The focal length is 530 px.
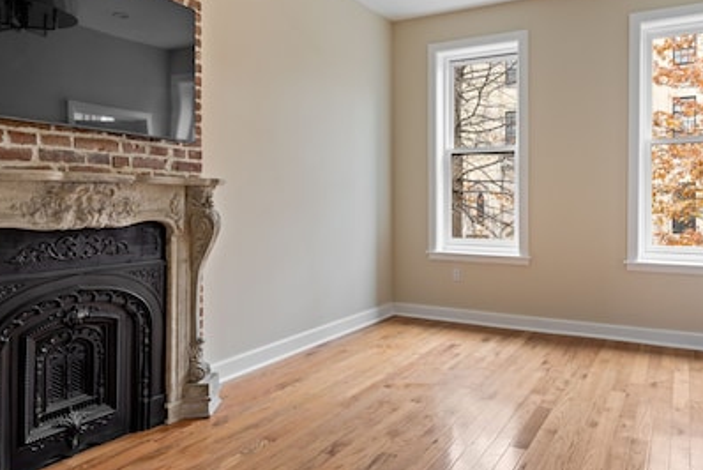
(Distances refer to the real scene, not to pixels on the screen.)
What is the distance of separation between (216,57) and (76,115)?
3.44 ft

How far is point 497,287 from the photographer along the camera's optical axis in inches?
184

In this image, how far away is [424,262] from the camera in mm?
5085

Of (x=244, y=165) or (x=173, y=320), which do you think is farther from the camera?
(x=244, y=165)

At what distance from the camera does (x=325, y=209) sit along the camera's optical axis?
4374 millimetres

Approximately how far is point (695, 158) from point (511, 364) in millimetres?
2147

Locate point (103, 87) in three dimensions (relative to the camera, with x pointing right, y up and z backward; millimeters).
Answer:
(-1151, 704, -2683)

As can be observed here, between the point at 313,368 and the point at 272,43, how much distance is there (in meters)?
2.26

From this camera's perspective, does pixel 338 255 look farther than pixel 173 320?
Yes

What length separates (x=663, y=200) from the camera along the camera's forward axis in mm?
3925

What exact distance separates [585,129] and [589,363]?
1865 mm

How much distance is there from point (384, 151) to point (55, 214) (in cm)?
317

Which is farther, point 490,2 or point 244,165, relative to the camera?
point 490,2

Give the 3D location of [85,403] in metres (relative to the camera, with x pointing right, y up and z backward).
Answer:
(-1.20, -0.77, -2.70)

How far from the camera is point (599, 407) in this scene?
9.22ft

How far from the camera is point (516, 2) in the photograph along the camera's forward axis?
440cm

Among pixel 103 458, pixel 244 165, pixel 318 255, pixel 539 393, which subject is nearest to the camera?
pixel 103 458

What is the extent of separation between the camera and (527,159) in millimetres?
4434

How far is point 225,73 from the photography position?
3429 millimetres

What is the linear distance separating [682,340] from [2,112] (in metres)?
4.36

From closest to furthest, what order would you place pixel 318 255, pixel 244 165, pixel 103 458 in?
pixel 103 458, pixel 244 165, pixel 318 255

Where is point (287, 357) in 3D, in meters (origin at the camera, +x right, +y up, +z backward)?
(-0.43, -0.87, -3.97)

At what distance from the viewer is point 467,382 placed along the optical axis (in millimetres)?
3302
